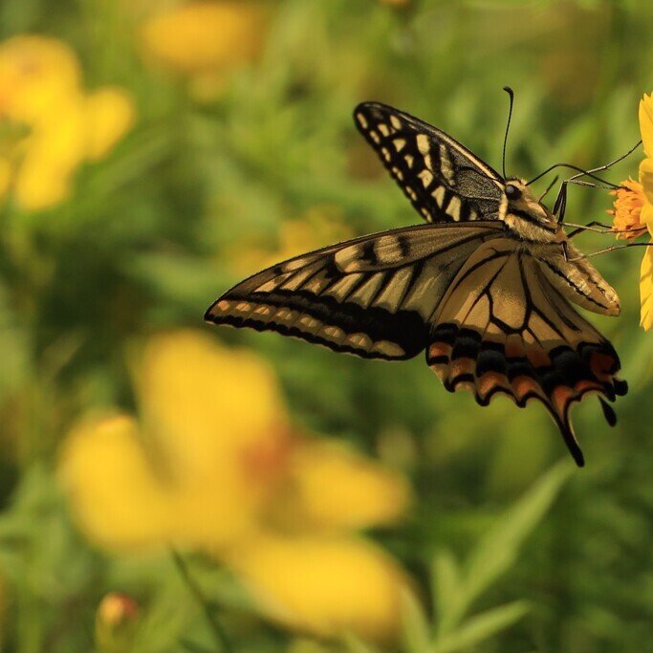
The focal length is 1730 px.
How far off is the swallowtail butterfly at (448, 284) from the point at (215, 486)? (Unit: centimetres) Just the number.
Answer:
8.5
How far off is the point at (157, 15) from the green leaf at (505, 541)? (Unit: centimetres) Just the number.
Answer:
16.1
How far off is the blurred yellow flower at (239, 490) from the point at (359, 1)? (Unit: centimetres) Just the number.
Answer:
9.2
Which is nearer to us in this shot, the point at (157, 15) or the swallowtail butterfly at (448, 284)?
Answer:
swallowtail butterfly at (448, 284)
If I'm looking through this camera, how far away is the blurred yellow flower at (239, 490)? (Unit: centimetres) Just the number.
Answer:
28.8
